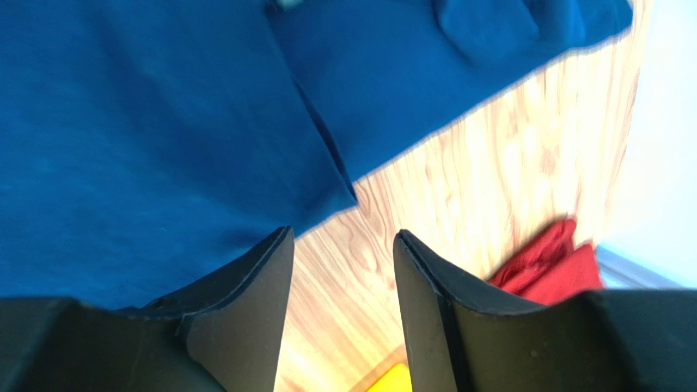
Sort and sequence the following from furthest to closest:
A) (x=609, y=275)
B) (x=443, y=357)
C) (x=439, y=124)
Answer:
1. (x=609, y=275)
2. (x=439, y=124)
3. (x=443, y=357)

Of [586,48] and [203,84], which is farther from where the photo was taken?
[586,48]

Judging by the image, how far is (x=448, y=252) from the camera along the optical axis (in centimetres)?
31.0

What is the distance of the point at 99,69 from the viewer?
0.379ft

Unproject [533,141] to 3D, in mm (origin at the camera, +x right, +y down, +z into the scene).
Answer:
(167, -47, 307)

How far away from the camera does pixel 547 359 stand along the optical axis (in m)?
0.042

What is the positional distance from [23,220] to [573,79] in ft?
1.229

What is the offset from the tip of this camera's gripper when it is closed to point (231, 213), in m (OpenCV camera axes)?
(-0.049, -0.009, 0.004)

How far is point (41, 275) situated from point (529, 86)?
31.9 cm

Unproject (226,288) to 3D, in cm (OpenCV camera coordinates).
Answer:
(-2.8, 2.2, 8.3)

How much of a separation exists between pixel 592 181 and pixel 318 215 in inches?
15.20

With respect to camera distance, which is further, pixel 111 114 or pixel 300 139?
pixel 300 139

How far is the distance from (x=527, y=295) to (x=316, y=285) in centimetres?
26.0

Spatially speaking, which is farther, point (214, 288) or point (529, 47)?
point (529, 47)

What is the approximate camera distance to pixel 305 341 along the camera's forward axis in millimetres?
260

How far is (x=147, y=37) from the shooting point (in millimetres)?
116

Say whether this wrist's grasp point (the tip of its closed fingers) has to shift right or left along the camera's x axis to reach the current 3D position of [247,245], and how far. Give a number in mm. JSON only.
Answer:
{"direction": "left", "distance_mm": 45}

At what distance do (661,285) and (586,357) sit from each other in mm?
626

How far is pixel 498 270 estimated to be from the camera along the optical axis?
0.373 meters

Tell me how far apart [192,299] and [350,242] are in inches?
6.66

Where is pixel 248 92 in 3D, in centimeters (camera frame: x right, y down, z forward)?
(-3.8, -4.1, 14.0)

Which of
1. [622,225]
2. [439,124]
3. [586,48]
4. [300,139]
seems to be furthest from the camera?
[622,225]

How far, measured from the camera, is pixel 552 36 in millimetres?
237

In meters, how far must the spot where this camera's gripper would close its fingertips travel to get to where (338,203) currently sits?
0.021

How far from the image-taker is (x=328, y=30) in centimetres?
16.7

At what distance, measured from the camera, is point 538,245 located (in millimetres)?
377

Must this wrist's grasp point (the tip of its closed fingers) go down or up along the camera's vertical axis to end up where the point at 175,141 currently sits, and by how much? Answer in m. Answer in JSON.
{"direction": "up", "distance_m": 0.038}
